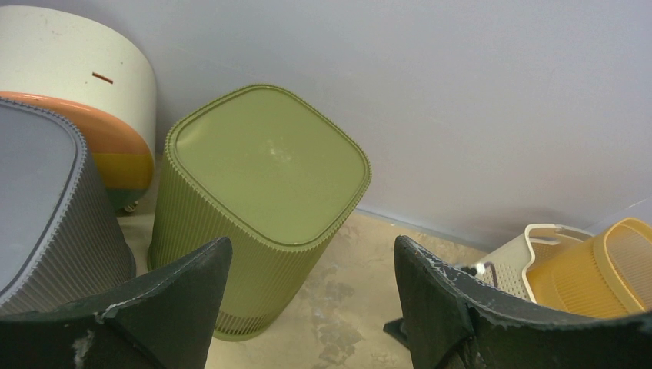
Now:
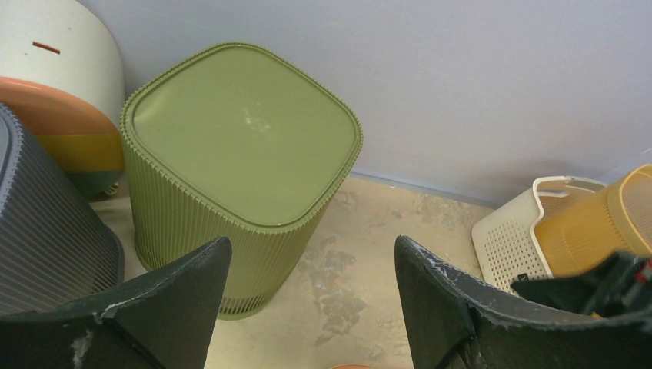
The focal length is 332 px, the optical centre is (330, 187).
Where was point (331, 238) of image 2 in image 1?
[332, 269]
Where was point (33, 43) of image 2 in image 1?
[92, 73]
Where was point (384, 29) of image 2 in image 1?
[394, 81]
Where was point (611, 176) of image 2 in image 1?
[599, 227]
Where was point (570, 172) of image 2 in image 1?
[560, 221]
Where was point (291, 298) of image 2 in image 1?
[290, 325]
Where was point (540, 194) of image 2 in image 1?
[532, 241]
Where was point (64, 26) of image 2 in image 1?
[117, 61]
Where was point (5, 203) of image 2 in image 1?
[69, 205]
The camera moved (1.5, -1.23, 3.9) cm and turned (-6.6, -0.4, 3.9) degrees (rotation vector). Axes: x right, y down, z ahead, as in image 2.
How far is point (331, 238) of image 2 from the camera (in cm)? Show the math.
In image 1: (332, 269)
Lens distortion: small
Without the rotation = (332, 269) rotated by (6.6, 0.4, -3.9) degrees = (338, 229)
Disparity in y = 229 - 238 = -9 px, too small to triangulate
Depth by eye ≈ 63.4 cm
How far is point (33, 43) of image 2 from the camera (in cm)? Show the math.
In image 1: (92, 73)
Lens distortion: small
Without the rotation = (92, 73) rotated by (6.6, 0.4, -3.9) degrees = (76, 46)
Disparity in x = 76 - 33 = 43 px
Pixels from centre = 76 - 330 = -254 px
Depth = (focal length · move right - pixels from centre · move ahead) / disparity = (332 · 1.5 - (-254) · 3.9) / 43 = (498 - (-990.6)) / 43 = 1488.6 / 43 = 34.6 cm
